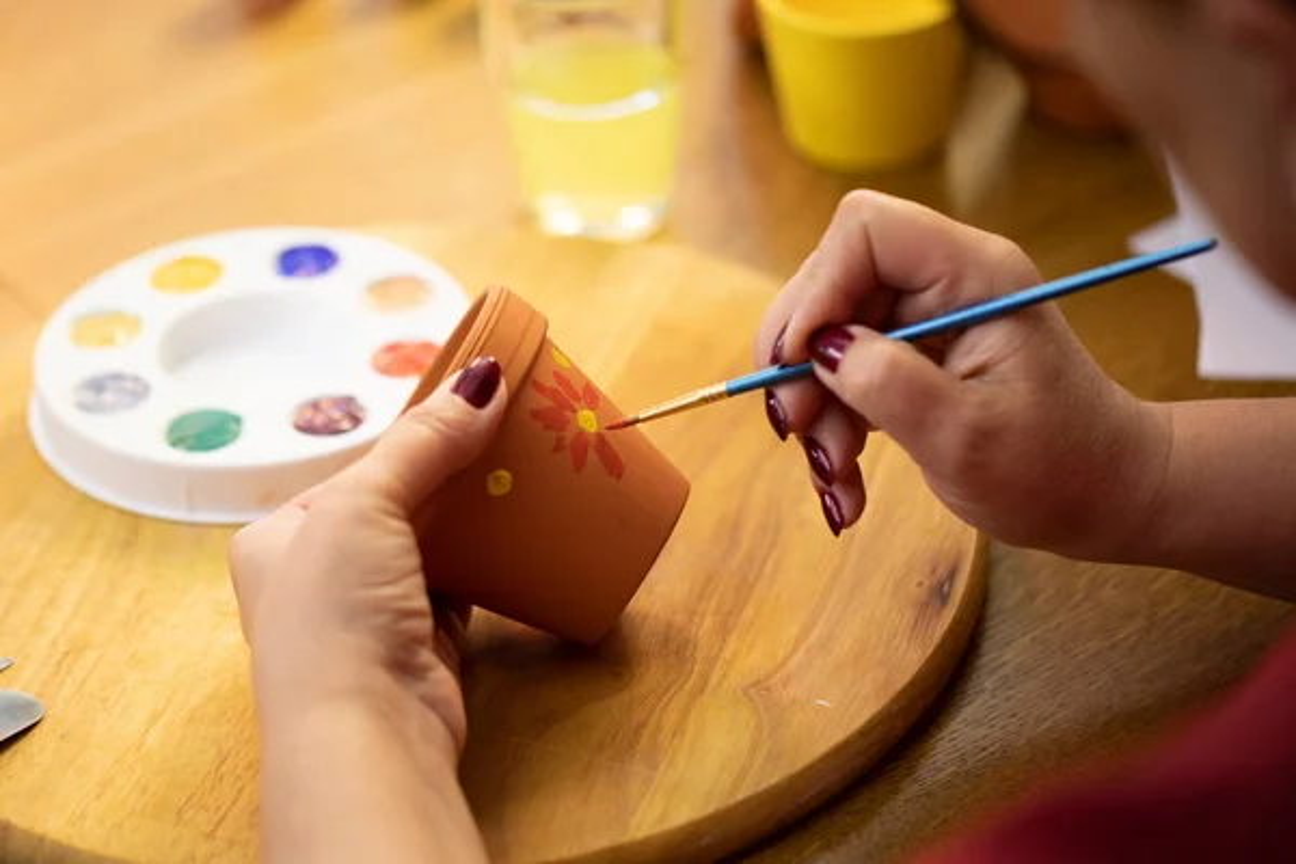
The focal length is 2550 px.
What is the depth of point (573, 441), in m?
0.68
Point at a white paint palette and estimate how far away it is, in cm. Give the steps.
Position in the image: (236, 366)
Opposite edges: (33, 435), (461, 292)
Size in the image = √((461 - 33)² + (435 - 292)²) = 451 px
True size ≈ 14.3 cm
Depth = focal length × true size / size in the image = 2550 × 14.3 / 451 = 80.9 cm
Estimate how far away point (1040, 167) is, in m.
0.98
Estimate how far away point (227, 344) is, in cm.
83.7
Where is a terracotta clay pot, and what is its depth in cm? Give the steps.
Position in the image: (545, 487)
Opposite edges: (502, 288), (584, 642)
Size in the image = √((584 - 502)² + (642 - 288)²) = 363 px
True size ≈ 9.7 cm
Depth = focal length × true size / size in the image = 2550 × 9.7 / 363 = 68.1 cm
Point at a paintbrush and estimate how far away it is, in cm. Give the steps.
Position in the image: (927, 329)
Opposite edges: (608, 428), (1217, 243)
Size in the image = √((1217 - 608)² + (428 - 243)²) = 636 px
True size ≈ 16.6 cm
Depth = focal length × true size / size in the image = 2550 × 16.6 / 636 = 66.6 cm
